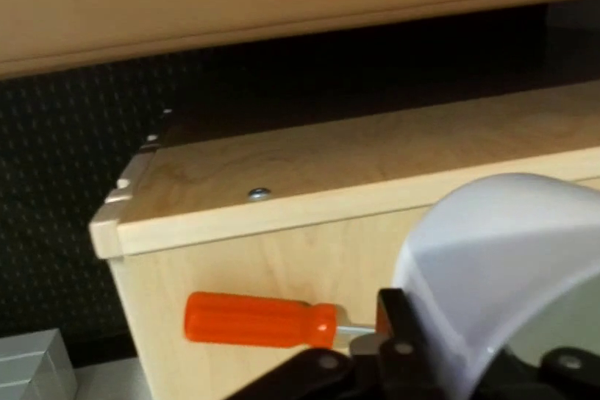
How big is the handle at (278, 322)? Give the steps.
Real span ≈ 8.7 cm
Edges: (184, 315), (336, 327)
Span in pixels = √((336 − 184)² + (327 − 315)²) = 152 px
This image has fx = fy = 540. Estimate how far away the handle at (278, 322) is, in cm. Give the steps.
Depth = focal length × real span ÷ span in pixels = 540 × 8.7 ÷ 152 = 30.9 cm
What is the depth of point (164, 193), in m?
0.336
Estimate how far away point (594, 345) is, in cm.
18.5
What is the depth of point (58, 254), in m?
1.085
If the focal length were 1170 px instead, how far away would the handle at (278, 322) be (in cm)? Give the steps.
Depth = focal length × real span ÷ span in pixels = 1170 × 8.7 ÷ 152 = 67.0 cm
